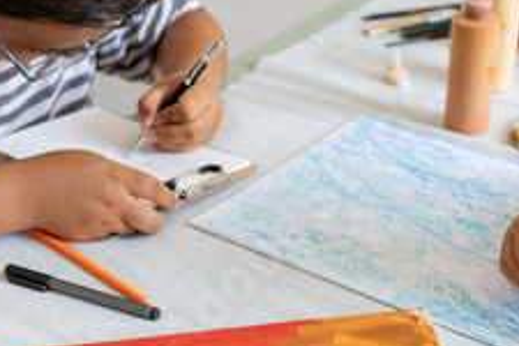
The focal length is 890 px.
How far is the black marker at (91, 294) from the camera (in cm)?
74.5
